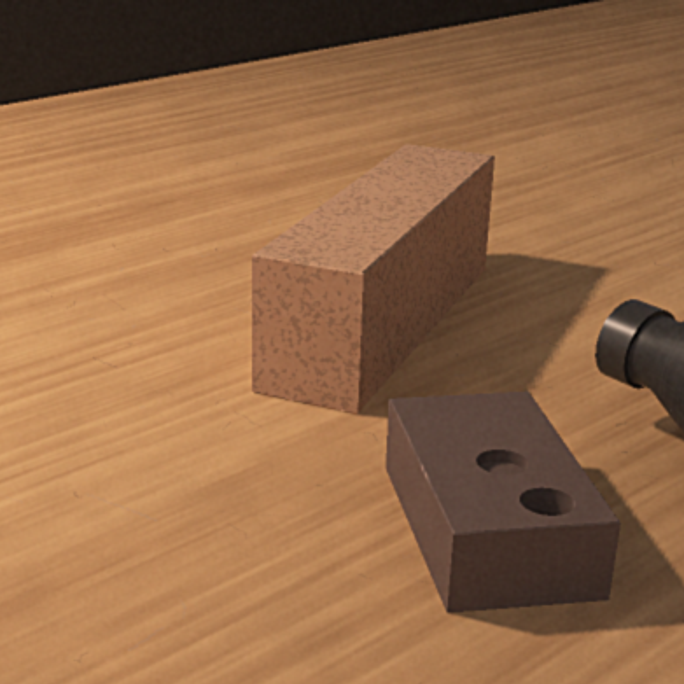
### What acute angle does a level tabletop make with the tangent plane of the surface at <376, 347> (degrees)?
90 degrees

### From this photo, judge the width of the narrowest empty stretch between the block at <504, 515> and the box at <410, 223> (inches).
1.6 in

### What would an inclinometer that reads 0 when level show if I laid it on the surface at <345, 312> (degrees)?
90 degrees

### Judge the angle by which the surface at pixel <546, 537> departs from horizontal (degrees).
89 degrees

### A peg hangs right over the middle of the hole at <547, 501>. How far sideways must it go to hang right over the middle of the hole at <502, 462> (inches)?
1.0 in

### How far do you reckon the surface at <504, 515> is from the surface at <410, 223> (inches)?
6.8 in

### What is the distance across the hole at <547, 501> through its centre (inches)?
0.6 in

